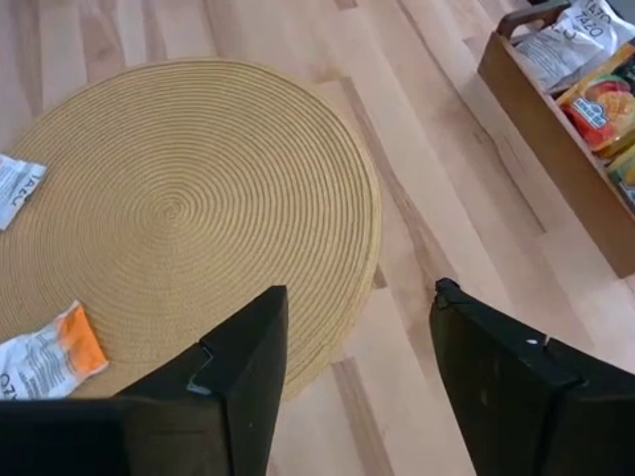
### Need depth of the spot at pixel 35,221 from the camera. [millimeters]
I'd estimate 376 mm.

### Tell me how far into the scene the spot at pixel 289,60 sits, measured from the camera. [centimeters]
About 44.9 cm from the camera.

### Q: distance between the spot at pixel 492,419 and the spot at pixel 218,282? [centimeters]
Somewhere around 29.0 cm.

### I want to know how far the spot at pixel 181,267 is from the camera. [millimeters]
It's about 353 mm away.

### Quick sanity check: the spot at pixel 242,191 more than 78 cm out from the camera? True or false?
False

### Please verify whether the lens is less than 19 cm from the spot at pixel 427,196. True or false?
False

